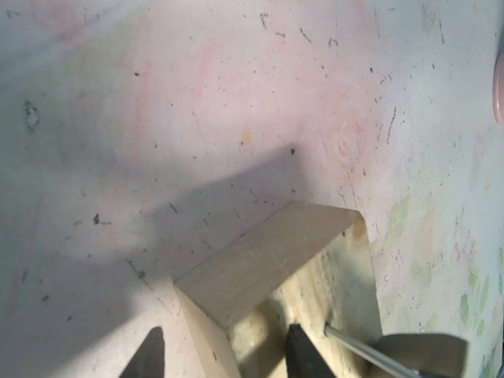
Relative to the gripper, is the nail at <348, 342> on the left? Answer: no
